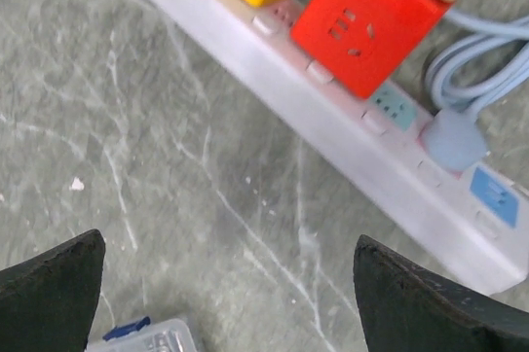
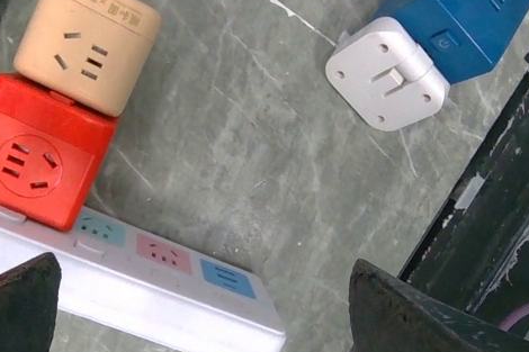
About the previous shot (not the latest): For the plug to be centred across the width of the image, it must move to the left.
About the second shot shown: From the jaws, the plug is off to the left as seen in the photo.
